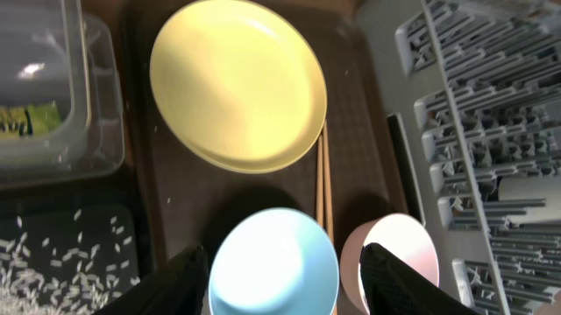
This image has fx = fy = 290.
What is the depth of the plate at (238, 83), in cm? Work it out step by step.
Physical span ≈ 18.2 cm
Edge pixels: (152, 86), (324, 86)
Span in the image = 324 - 152 = 172 px
Distance = focal length * physical span / span in the image = 290 * 18.2 / 172 = 30.7 cm
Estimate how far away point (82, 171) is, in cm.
22.7
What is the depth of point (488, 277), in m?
0.301
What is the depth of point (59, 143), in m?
0.144
